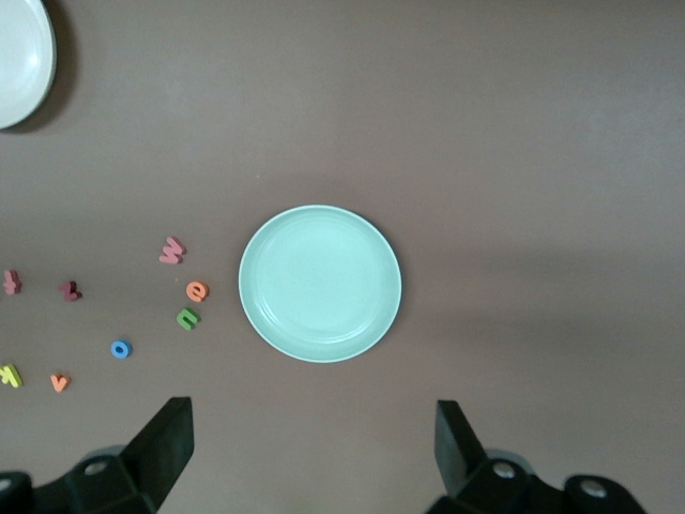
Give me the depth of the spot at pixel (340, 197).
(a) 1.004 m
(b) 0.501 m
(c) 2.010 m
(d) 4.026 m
(b)

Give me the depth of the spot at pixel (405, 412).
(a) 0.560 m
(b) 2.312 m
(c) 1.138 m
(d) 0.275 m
(a)

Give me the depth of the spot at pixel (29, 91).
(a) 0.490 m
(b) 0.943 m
(a)

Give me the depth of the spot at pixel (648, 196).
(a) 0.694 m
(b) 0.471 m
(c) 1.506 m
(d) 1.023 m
(b)

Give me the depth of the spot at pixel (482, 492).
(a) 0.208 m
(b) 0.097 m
(b)

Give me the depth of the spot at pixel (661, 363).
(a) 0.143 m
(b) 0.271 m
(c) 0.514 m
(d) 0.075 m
(c)

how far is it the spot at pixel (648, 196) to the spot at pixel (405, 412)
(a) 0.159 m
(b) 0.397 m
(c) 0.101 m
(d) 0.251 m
(b)

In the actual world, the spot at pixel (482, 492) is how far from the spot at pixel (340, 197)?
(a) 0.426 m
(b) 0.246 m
(a)

